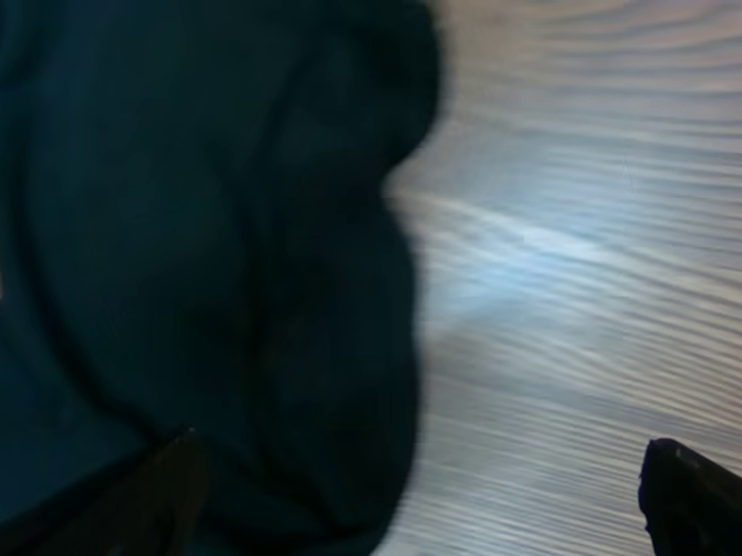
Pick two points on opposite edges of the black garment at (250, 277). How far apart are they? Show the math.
True size ≈ 18.3 cm
Endpoints: (0, 277), (413, 277)
Size in the image = 413 − 0 = 413 px
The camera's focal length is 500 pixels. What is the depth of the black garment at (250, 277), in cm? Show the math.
Distance from the camera = focal length × true size ÷ size in the image = 500 × 18.3 ÷ 413 = 22.2 cm
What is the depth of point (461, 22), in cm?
22.7
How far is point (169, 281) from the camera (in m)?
0.220
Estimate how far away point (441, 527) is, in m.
0.232
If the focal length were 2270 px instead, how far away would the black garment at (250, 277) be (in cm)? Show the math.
Distance from the camera = focal length × true size ÷ size in the image = 2270 × 18.3 ÷ 413 = 100.6 cm
